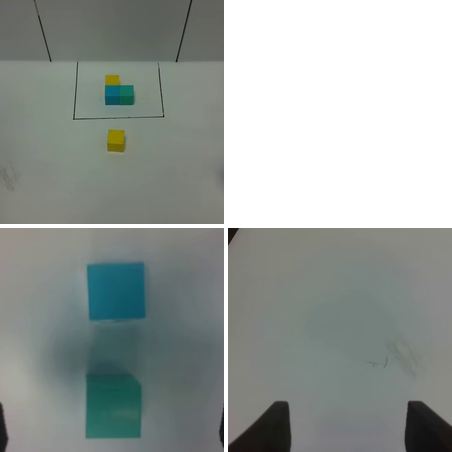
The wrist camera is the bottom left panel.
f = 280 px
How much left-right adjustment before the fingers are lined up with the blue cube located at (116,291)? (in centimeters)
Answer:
1.0 centimeters right, more or less.
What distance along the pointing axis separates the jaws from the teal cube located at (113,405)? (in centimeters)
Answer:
Looks like 5.9 centimeters.
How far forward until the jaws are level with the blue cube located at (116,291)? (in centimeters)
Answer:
Around 8.4 centimeters forward.
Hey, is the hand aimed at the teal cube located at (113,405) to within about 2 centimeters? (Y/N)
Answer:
N
